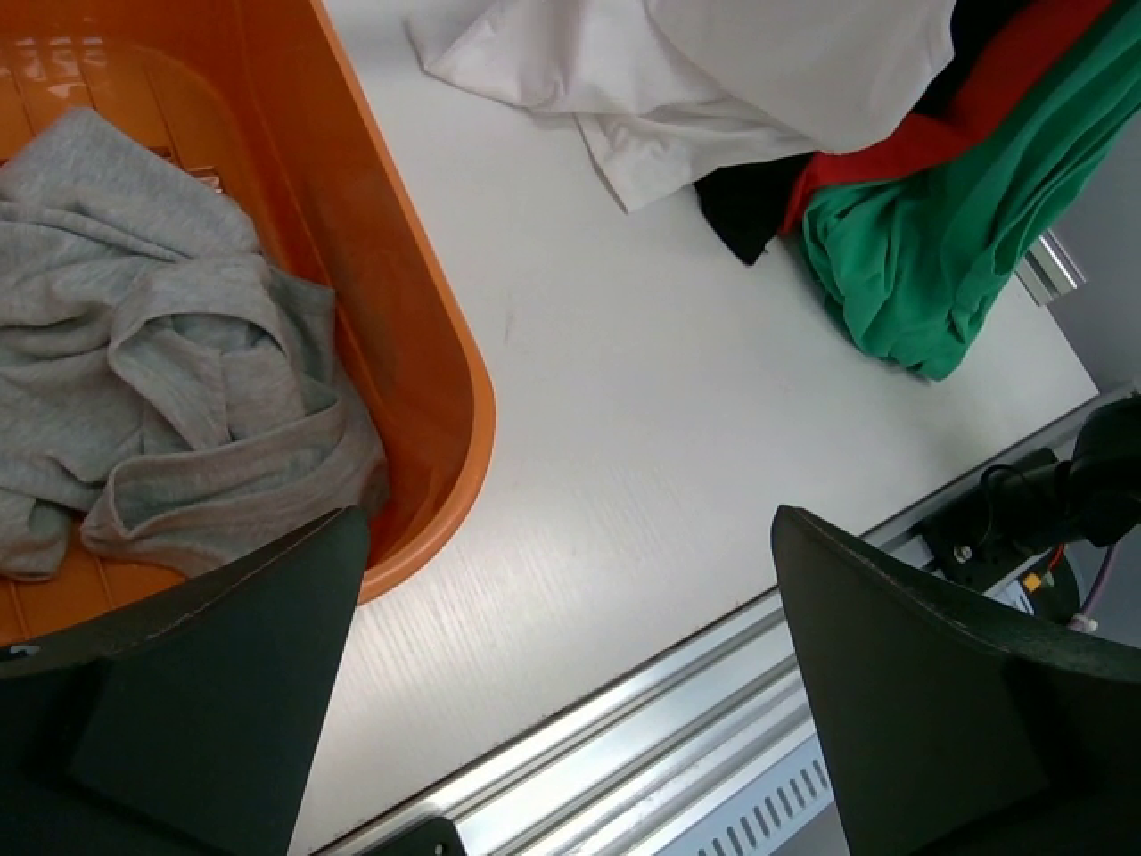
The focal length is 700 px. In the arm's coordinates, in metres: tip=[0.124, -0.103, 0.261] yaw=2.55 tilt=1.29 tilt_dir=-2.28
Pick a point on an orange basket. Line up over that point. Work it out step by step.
Orange basket: pixel (430, 339)
Going straight down, the gripper lands at: (394, 639)
Offset right in the picture ≈ -0.015 m (measured in the arm's xy plane; from this camera angle, the point appears right of the landing spot)
Offset up in the picture ≈ 0.102 m
Picture right, in the arm's axes = (cos(yaw), sin(yaw)) = (cos(2.55), sin(2.55)) = (-0.830, 0.558)
Picture up, in the arm's axes = (-sin(yaw), cos(yaw)) = (-0.558, -0.830)
Move = offset right * picture right + offset up * picture up = -0.015 * (-0.830, 0.558) + 0.102 * (-0.558, -0.830) = (-0.044, -0.093) m
Target = tip + move = (0.124, -0.103) + (-0.044, -0.093) = (0.080, -0.196) m
Distance to move = sqrt((-0.044)^2 + (-0.093)^2) = 0.103 m
Lined up already (within 0.02 m)? 0.103 >= 0.02, so no
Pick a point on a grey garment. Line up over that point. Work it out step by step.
Grey garment: pixel (159, 357)
Going straight down, the gripper lands at: (394, 639)
Offset right in the picture ≈ -0.119 m
Offset up in the picture ≈ 0.097 m
Picture right, in the arm's axes = (cos(yaw), sin(yaw)) = (cos(2.55), sin(2.55)) = (-0.830, 0.558)
Picture up, in the arm's axes = (-sin(yaw), cos(yaw)) = (-0.558, -0.830)
Move = offset right * picture right + offset up * picture up = -0.119 * (-0.830, 0.558) + 0.097 * (-0.558, -0.830) = (0.045, -0.147) m
Target = tip + move = (0.124, -0.103) + (0.045, -0.147) = (0.169, -0.250) m
Distance to move = sqrt(0.045^2 + (-0.147)^2) = 0.154 m
Lined up already (within 0.02 m)? 0.154 >= 0.02, so no
